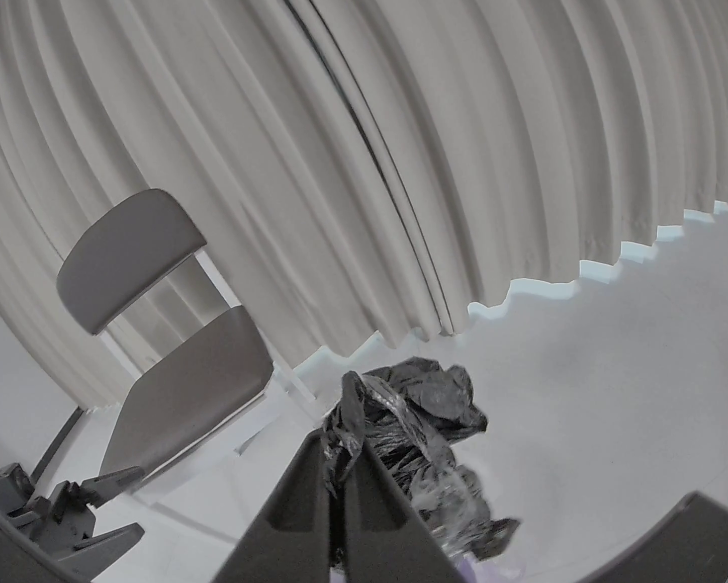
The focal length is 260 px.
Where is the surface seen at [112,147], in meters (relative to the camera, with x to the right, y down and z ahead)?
(-0.797, -0.482, 0.537)

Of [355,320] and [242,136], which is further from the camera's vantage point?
[355,320]

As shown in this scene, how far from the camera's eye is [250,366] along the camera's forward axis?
335 millimetres

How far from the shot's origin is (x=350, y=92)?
0.475m

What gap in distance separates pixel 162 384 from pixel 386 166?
0.667m

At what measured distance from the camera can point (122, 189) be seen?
59.8cm

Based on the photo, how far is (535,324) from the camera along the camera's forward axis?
0.709 metres

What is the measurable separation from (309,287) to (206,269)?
0.312 meters

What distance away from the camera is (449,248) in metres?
0.685

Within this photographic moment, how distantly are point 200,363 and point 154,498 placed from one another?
0.259 metres

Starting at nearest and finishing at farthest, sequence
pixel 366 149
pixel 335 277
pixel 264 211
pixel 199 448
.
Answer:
pixel 199 448, pixel 366 149, pixel 264 211, pixel 335 277

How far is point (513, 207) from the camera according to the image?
68.6 cm

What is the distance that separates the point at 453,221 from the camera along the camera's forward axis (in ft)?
2.320

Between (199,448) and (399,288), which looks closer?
(199,448)

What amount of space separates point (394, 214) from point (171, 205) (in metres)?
0.537

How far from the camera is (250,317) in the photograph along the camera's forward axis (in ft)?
1.660

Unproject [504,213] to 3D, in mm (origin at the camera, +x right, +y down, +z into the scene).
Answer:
(408, -224, 697)

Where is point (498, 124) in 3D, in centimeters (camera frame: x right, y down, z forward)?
(35.3, -41.9, 56.3)

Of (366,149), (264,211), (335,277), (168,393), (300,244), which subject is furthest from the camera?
(335,277)

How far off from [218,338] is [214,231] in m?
0.422

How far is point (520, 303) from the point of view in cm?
80.0

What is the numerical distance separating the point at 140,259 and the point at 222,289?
0.216m

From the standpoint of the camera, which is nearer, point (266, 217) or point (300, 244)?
point (266, 217)
